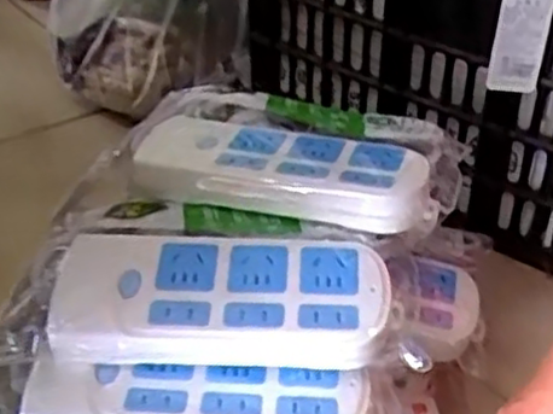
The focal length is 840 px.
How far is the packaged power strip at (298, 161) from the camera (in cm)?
57.4
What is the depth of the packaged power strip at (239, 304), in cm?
49.4
